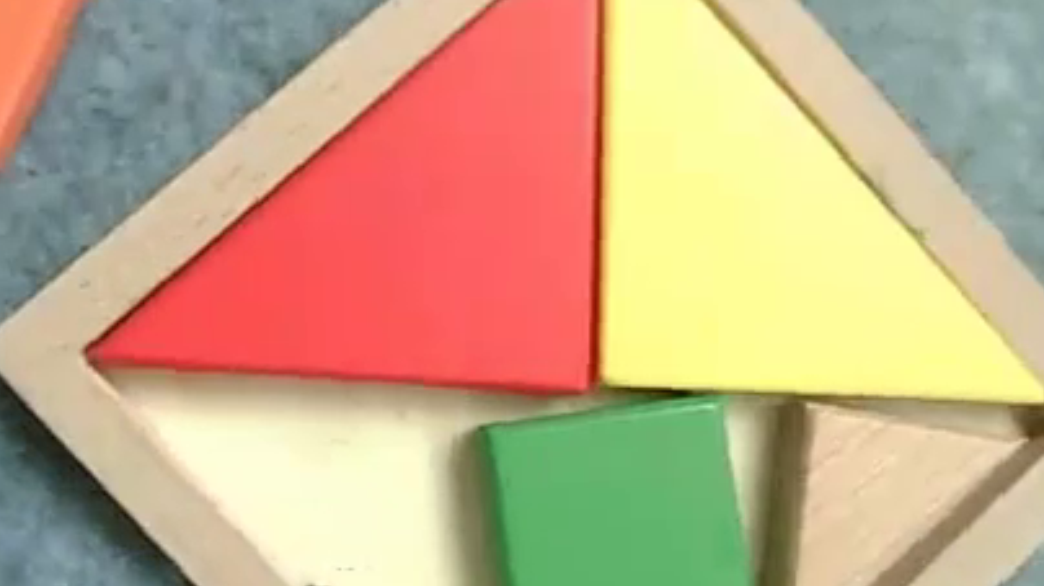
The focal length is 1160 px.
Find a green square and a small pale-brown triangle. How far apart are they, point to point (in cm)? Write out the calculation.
Green square: pixel (616, 533), depth ≈ 16.4 cm
Small pale-brown triangle: pixel (874, 499), depth ≈ 17.1 cm
Difference in the image plane ≈ 3.9 cm
Depth difference = 17.1 - 16.4 = 0.7 cm
Straight-line distance = √(difference in the image plane² + depth difference²) = √(3.9² + 0.7²) = 4.0 cm
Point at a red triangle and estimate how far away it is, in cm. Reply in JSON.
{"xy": [422, 212], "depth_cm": 16.1}
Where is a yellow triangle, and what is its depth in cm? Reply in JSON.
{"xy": [742, 241], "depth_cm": 16.7}
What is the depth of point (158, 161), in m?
0.16
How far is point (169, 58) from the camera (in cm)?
16.4
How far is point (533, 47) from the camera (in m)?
0.16
